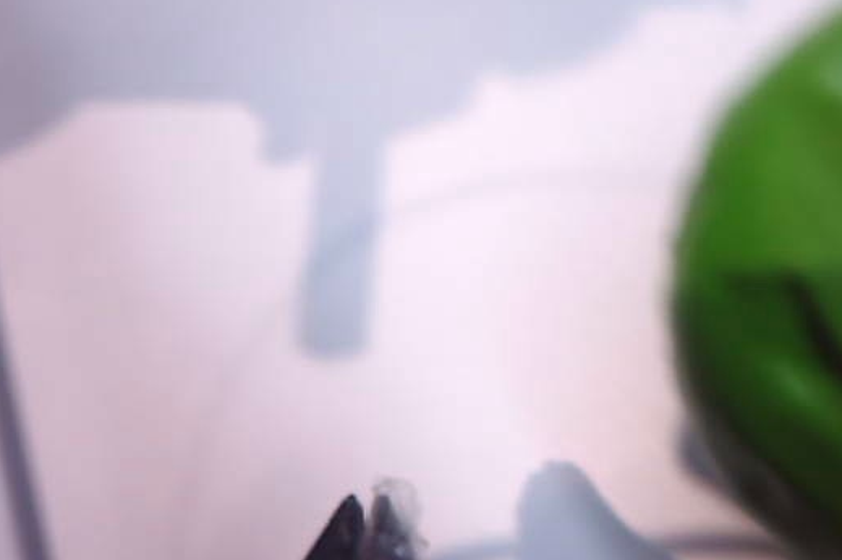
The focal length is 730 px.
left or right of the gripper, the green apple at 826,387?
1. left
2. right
2
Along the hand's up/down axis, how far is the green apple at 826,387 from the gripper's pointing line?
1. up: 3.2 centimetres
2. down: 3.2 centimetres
1
